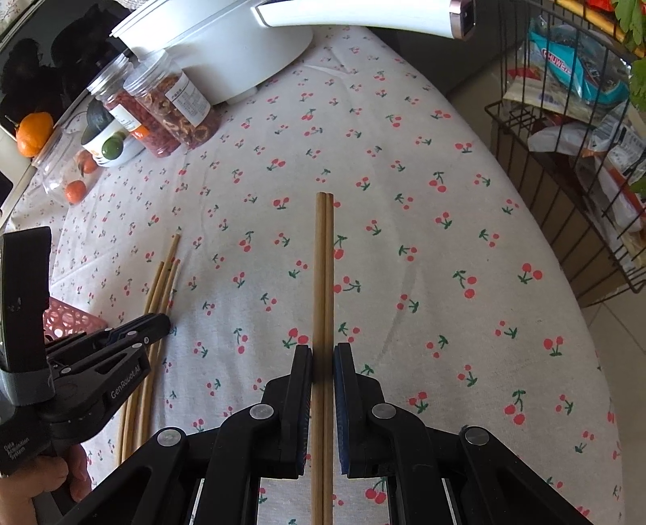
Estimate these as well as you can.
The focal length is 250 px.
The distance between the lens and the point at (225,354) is 7.8 inches.
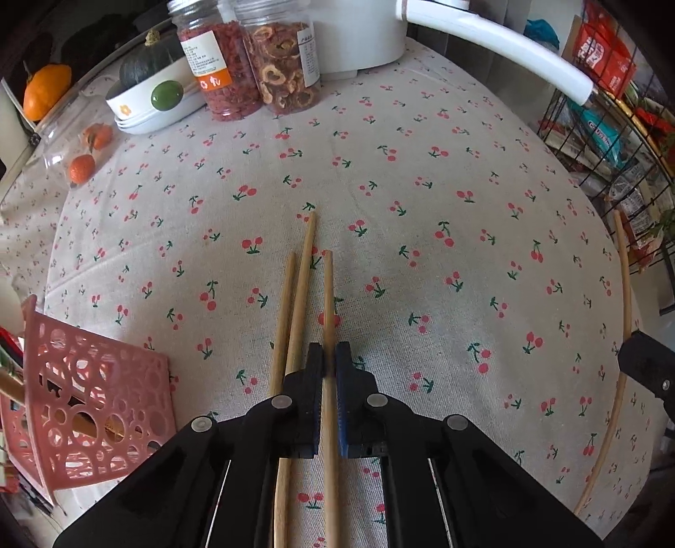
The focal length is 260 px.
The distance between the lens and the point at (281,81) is 6.6 inches.
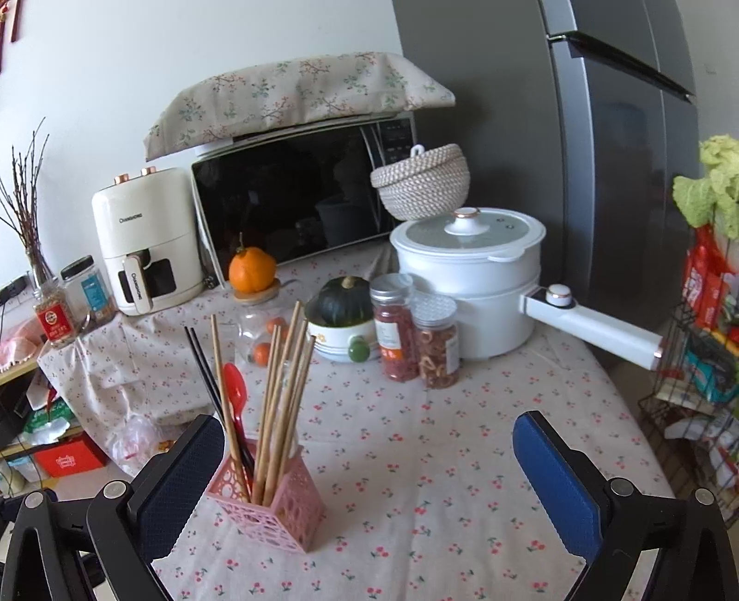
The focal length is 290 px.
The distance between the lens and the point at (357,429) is 16.8 inches.
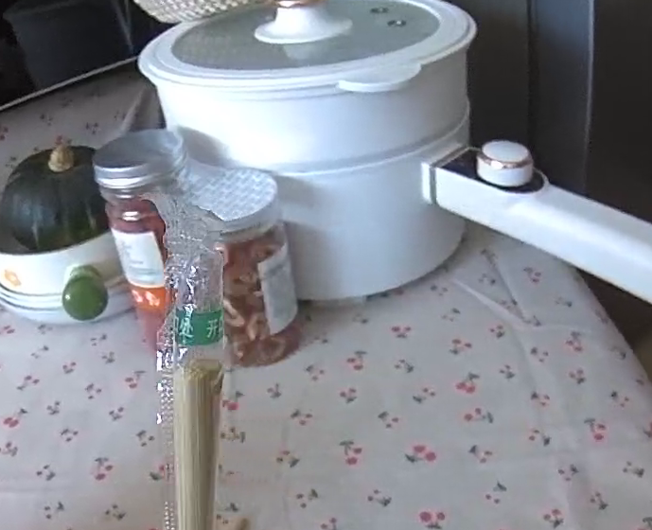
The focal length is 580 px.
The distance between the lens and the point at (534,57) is 25.2 inches.
